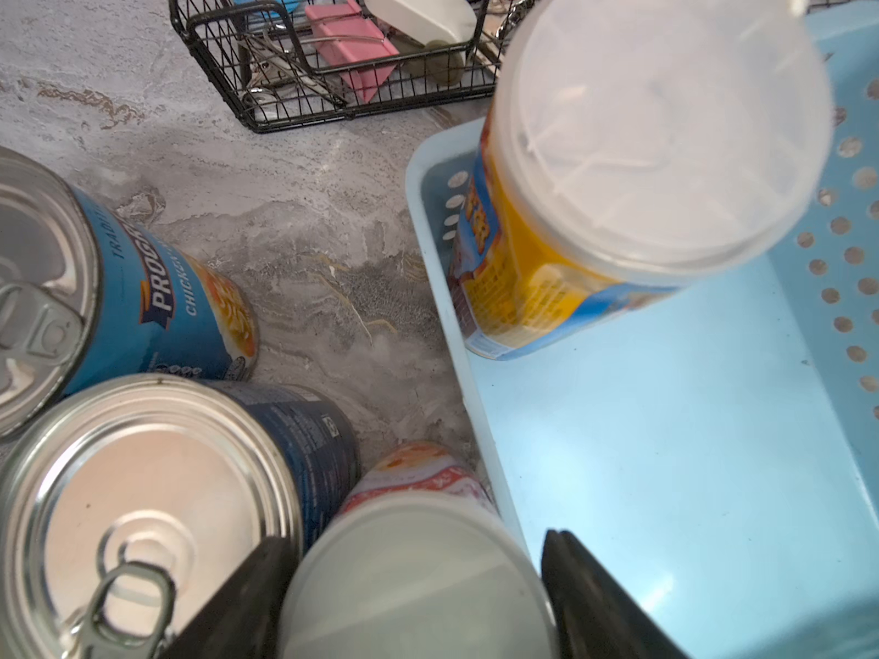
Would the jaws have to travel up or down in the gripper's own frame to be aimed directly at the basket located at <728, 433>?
down
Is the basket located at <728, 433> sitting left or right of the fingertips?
right
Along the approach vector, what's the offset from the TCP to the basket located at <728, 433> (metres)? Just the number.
0.096
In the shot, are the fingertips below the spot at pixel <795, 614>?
no
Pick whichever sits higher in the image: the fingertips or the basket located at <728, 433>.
the basket located at <728, 433>
